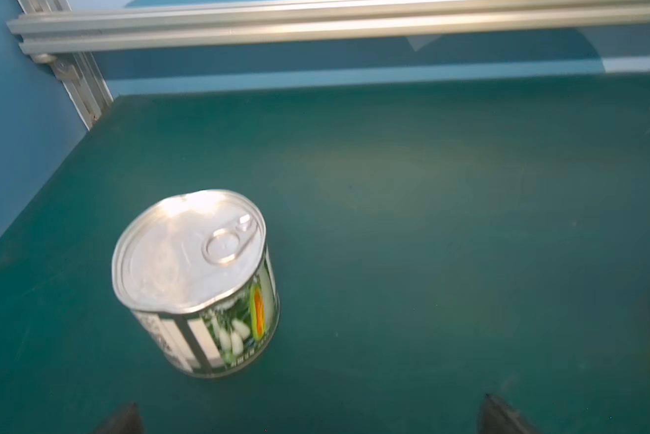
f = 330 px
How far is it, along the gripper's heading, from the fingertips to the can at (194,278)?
5.8cm along the approach axis.
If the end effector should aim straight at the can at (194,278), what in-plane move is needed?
4.7cm to the left and 0.3cm up, roughly.
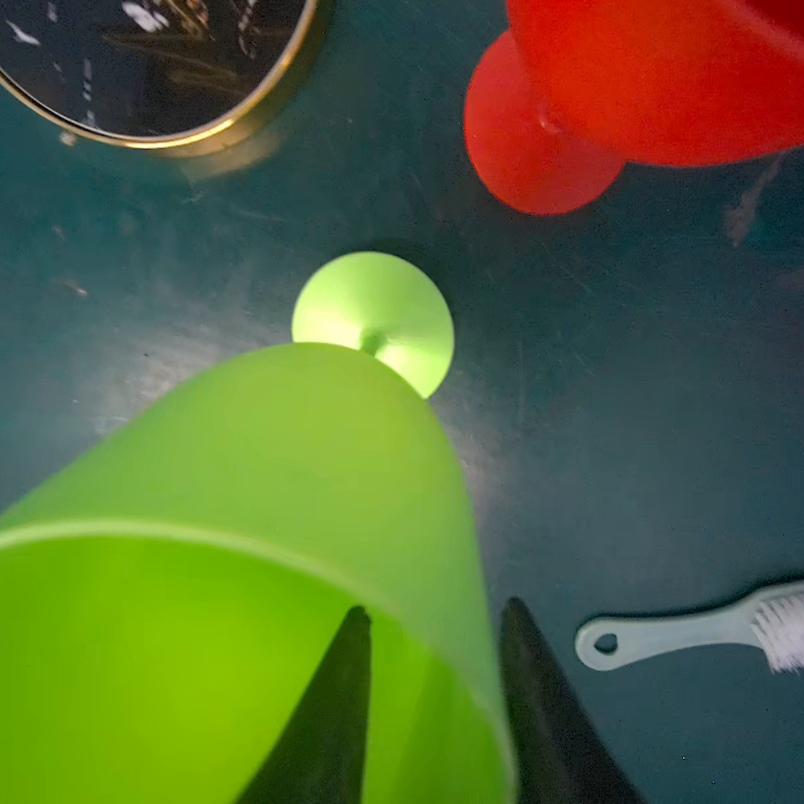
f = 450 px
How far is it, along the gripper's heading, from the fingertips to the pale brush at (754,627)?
9.4cm along the approach axis.
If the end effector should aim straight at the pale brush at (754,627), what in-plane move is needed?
17.8cm to the right and 13.8cm down, roughly.
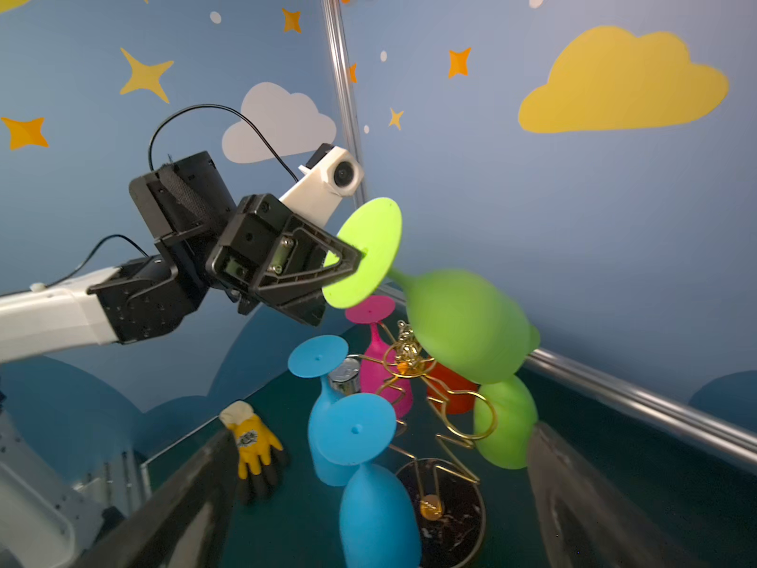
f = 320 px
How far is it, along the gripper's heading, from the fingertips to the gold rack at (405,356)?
23.1cm along the approach axis.
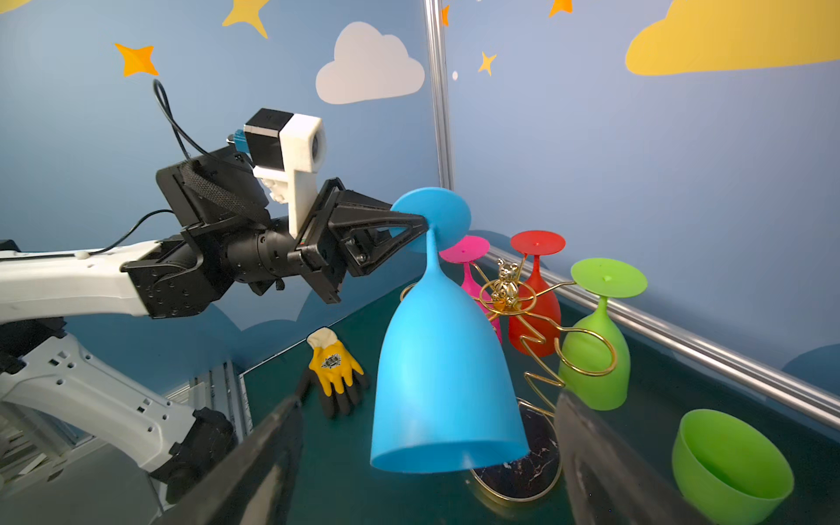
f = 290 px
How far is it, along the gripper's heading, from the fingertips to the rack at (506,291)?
22.2cm along the approach axis.
